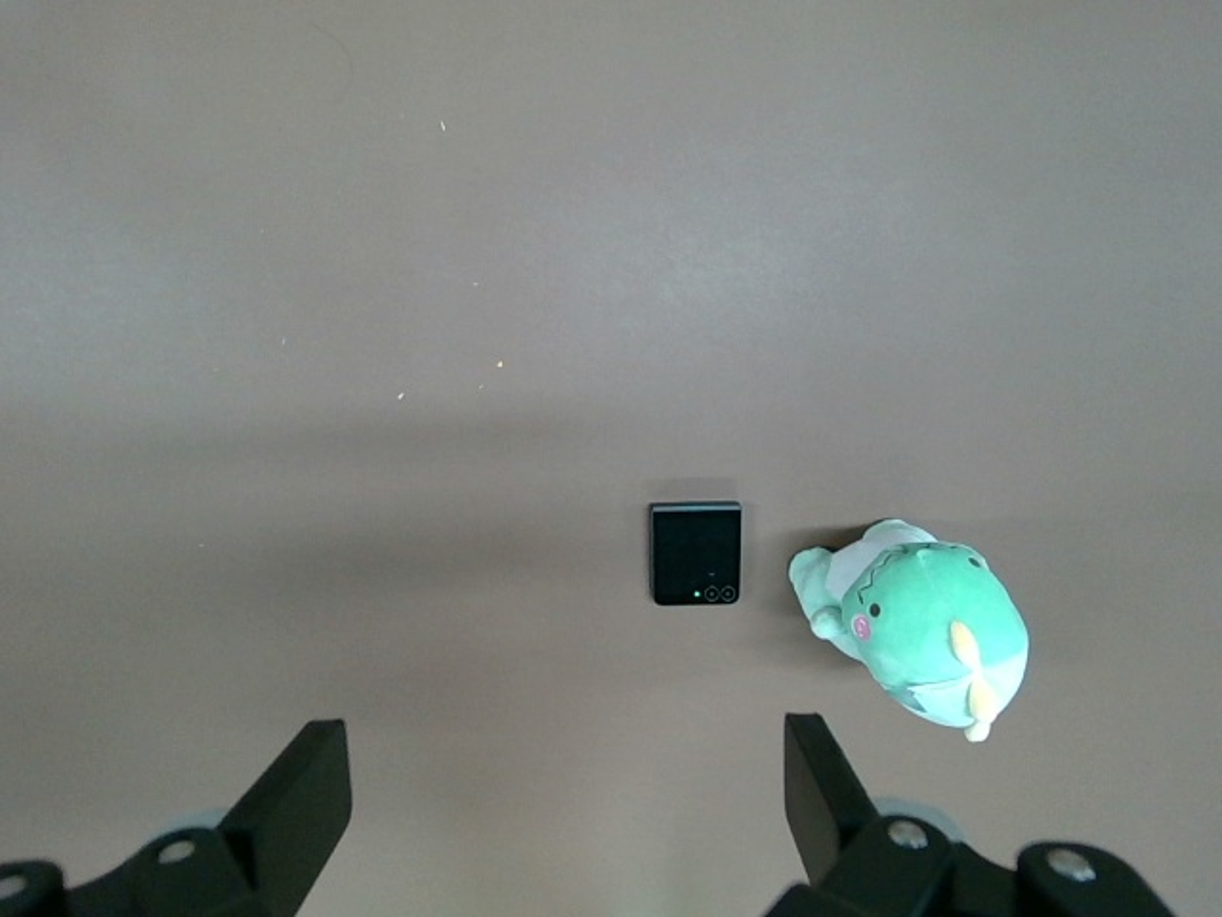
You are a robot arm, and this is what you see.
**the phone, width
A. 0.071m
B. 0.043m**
A.

